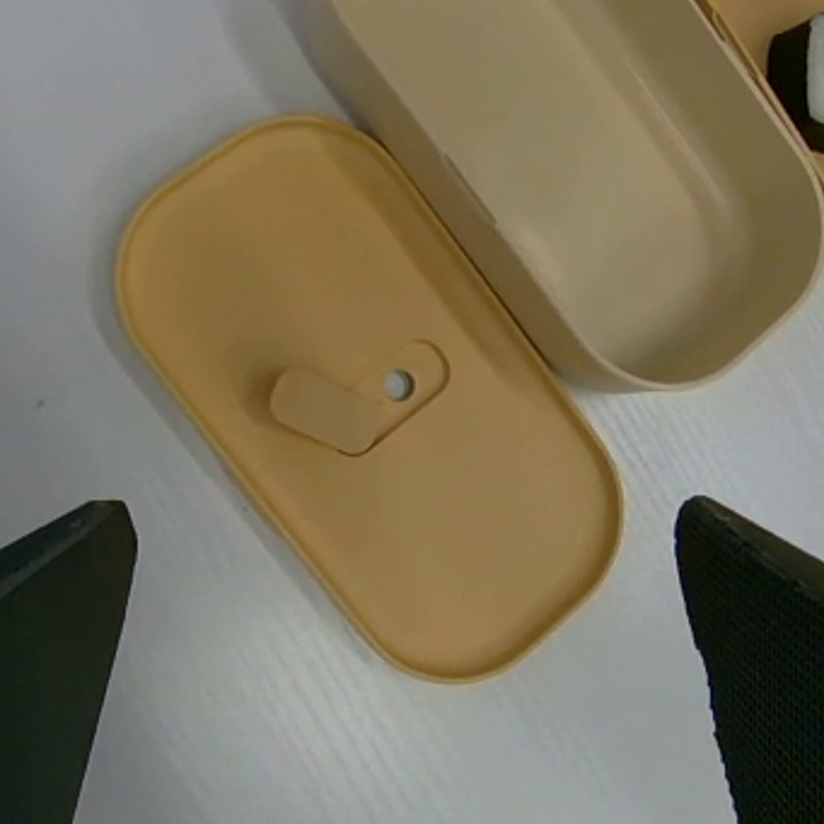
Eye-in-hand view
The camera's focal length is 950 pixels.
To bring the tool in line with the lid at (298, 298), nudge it left.
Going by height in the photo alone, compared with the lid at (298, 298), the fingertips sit lower.
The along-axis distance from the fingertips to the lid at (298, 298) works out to 13.5 centimeters.
